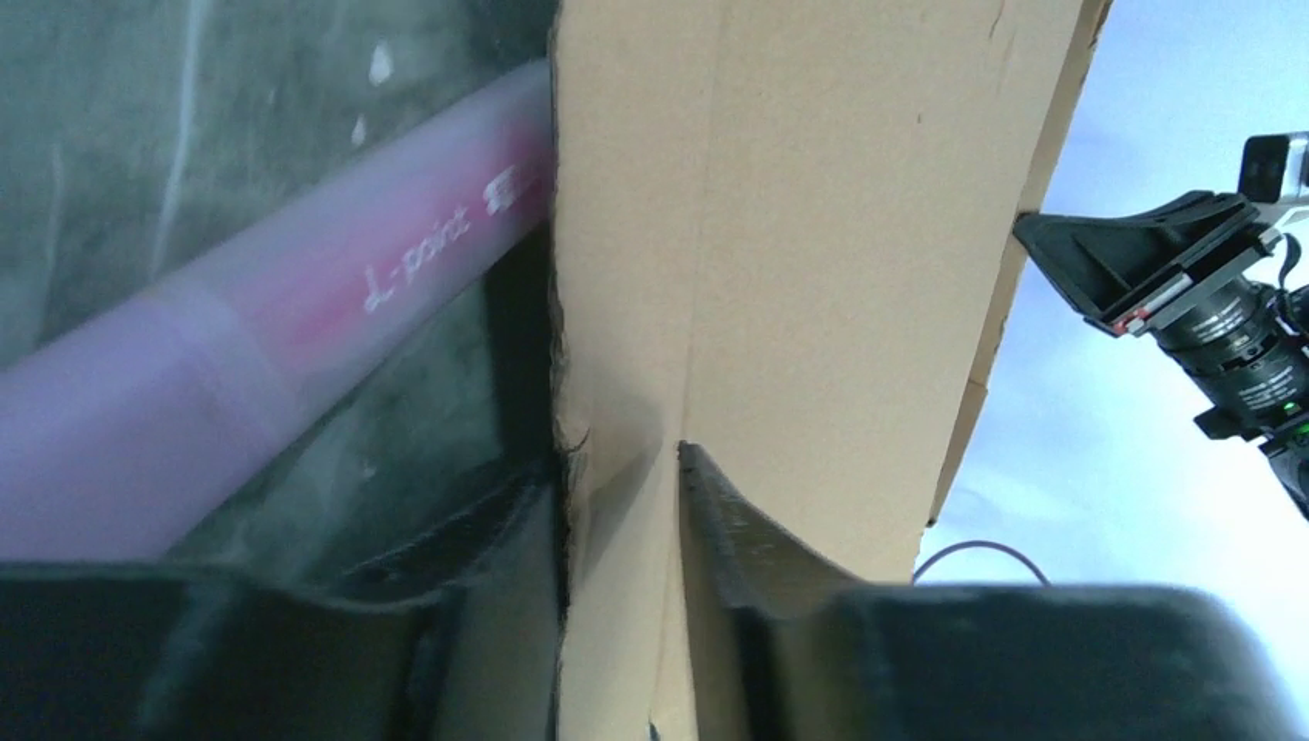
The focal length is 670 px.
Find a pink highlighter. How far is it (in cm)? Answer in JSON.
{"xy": [175, 392], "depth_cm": 6.8}
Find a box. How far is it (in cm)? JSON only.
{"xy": [811, 142], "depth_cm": 16.8}
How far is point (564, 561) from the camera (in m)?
0.134
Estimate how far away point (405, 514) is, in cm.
12.0
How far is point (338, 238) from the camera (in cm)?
8.1
